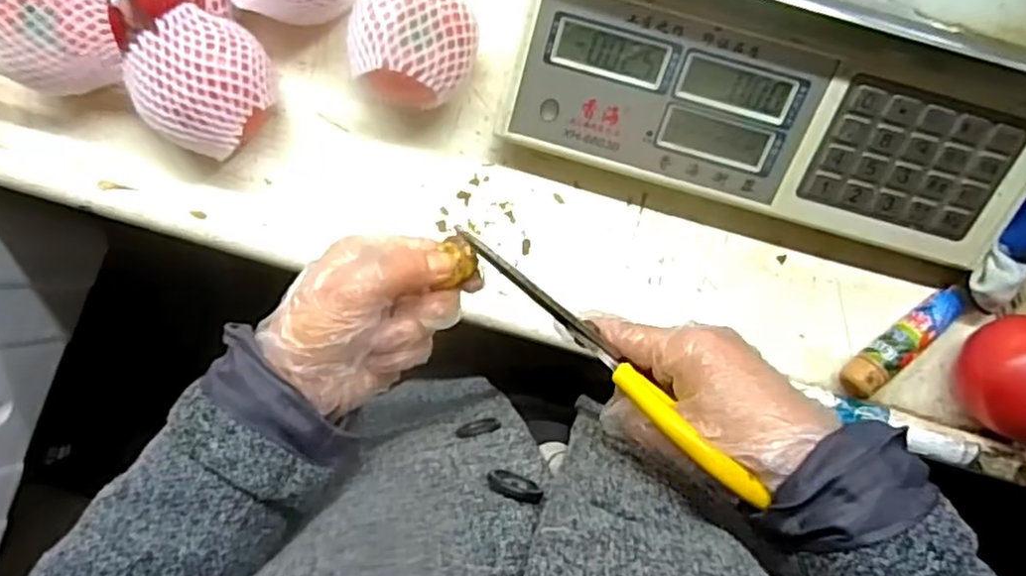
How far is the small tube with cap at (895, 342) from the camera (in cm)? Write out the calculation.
Edges: (842, 395), (963, 288)
True size ~ 11.2 cm
Size in the image = sqrt((963 - 842)**2 + (395 - 288)**2) = 162 px
Focal length ~ 700 px
Depth = focal length * true size / size in the image = 700 * 11.2 / 162 = 48.4 cm
